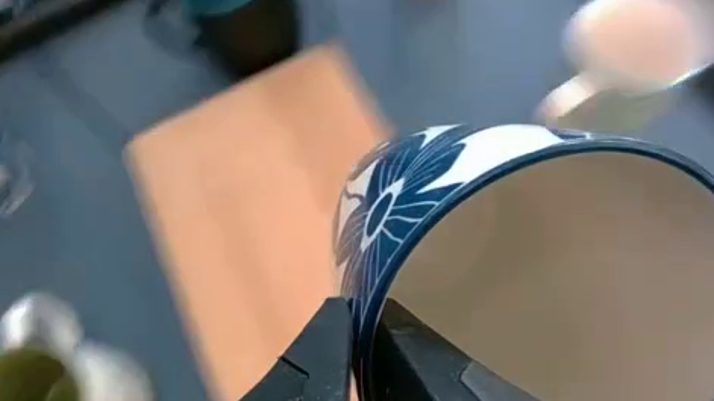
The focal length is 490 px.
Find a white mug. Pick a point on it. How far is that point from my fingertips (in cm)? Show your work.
Where the fingertips would meet: pixel (375, 329), depth ~ 10.9 cm
White mug: pixel (641, 37), depth ~ 33.7 cm
Forward = object depth - fingertip depth = 33.7 - 10.9 = 22.8 cm
Right of the fingertips ~ 20.6 cm
Down from the fingertips ~ -16.3 cm
Total distance = sqrt(forward**2 + right**2 + down**2) = sqrt(22.8**2 + 20.6**2 + (-16.3)**2) = 34.8 cm
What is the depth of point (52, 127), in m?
0.52
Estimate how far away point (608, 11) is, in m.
0.34
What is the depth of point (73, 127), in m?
0.51
